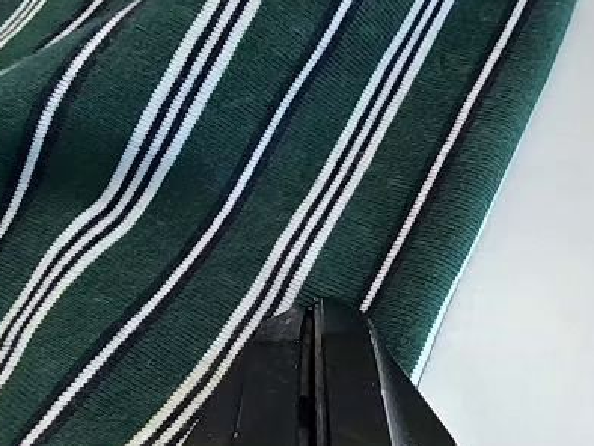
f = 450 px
Depth to the spot at (456, 130), please. Report lengths in mm. A rough figure will do. Answer in JSON. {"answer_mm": 110}
I want to know how far the spot at (456, 130) is from the spot at (371, 193). Report lengths in mm. A rough figure will do. Answer in JSON. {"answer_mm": 24}
depth from camera for the spot at (566, 279)
Report lengths in mm. A rough figure will do. Answer in JSON. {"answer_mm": 95}
Please estimate how far the spot at (462, 76) lies from the spot at (566, 279). Report lengths in mm. A rough figure will do. Answer in JSON. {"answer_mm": 53}
the depth at the spot at (121, 259), in mm? A rough figure will do. Answer in JSON. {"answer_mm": 104}
